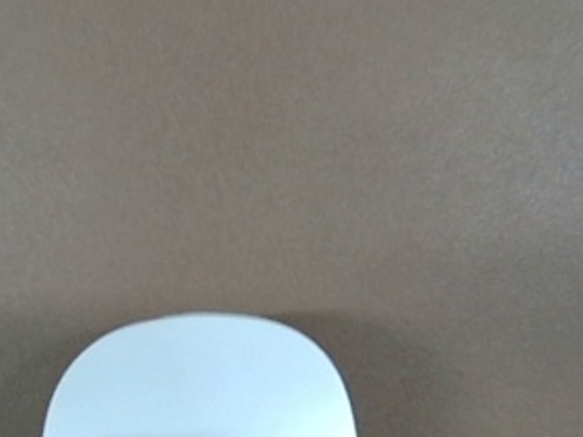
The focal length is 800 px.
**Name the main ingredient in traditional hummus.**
Chickpeas

**Which is nearest the camera out of the point at pixel (200, 427) and point (425, 299)? Tell me briefly.**
The point at pixel (200, 427) is the nearer one.

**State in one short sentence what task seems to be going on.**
No clear task can be made out from this view.

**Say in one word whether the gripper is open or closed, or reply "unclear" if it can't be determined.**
Unclear

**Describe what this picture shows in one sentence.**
A smooth, pale object with a rounded top edge sits at the bottom of the view against a plain brownish-grey surface.

